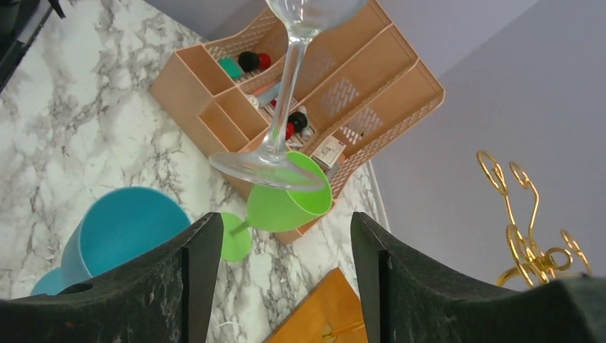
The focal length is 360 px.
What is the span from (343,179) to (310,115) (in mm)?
207

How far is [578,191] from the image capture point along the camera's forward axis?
1.900 ft

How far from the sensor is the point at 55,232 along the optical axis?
359 mm

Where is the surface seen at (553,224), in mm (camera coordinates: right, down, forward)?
(421, 89, 592)

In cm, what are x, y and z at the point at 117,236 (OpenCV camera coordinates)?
(-14.6, 5.1, 27.7)

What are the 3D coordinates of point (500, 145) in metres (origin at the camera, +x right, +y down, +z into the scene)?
(0.397, -0.052, 0.709)

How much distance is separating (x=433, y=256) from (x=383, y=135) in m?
0.274

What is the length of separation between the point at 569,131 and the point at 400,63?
319mm

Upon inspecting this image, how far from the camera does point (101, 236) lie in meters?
0.266

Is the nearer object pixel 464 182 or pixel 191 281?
pixel 191 281

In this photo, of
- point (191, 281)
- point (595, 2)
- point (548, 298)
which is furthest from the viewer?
point (595, 2)

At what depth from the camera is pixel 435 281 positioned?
0.250 ft

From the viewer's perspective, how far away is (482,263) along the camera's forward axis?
0.658 metres

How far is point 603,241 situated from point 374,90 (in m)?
0.453

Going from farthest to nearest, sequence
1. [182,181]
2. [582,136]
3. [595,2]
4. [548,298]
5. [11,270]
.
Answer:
1. [595,2]
2. [582,136]
3. [182,181]
4. [11,270]
5. [548,298]

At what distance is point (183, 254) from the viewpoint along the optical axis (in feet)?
0.325

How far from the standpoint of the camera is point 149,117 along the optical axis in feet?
1.687

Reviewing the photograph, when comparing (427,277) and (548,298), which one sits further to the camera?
(427,277)

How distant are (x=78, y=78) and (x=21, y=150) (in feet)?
0.444

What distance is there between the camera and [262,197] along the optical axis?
40.5cm

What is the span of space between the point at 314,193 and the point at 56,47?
394 mm

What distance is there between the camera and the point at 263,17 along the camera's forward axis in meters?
0.641

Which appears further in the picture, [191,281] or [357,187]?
[357,187]
